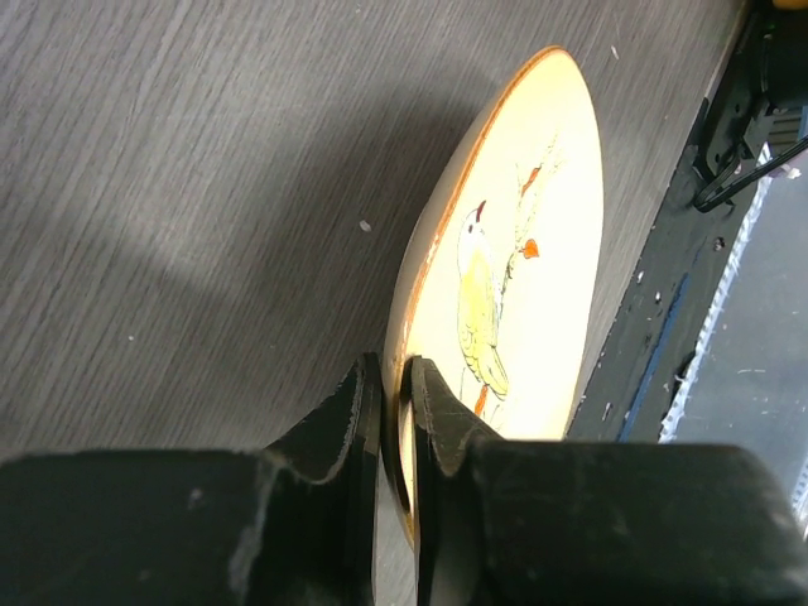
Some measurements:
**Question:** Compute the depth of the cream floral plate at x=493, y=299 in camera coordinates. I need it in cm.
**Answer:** 21.0

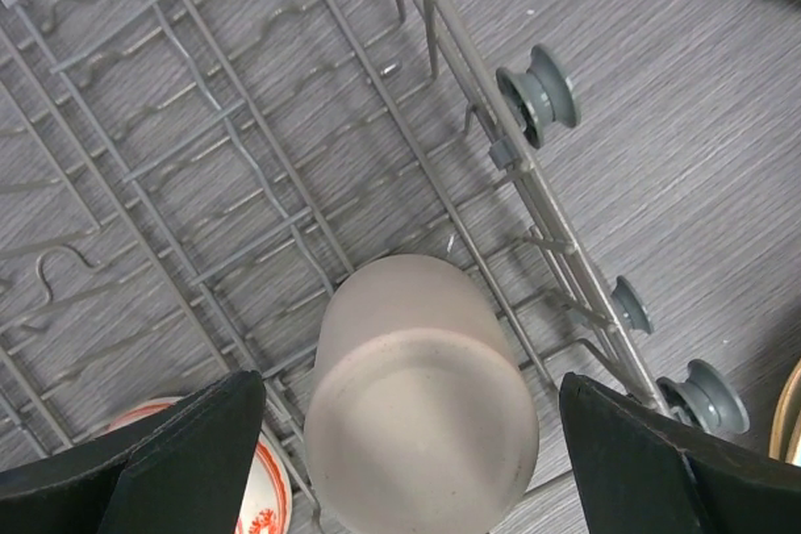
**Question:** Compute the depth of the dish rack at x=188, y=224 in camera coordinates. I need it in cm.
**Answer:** 25.9

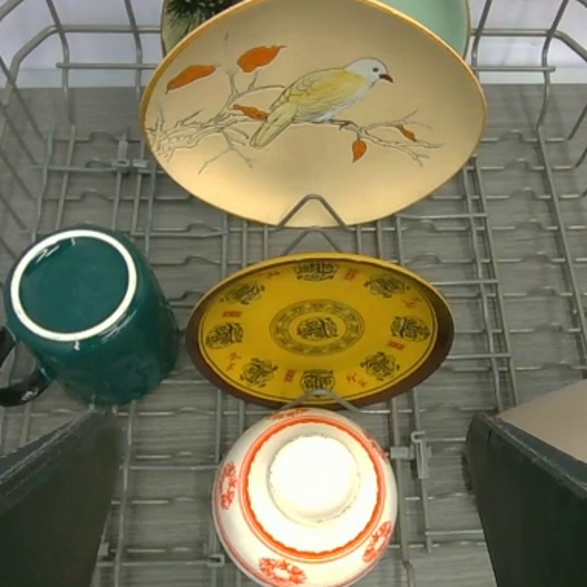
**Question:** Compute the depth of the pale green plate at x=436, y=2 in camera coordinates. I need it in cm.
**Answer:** 36.7

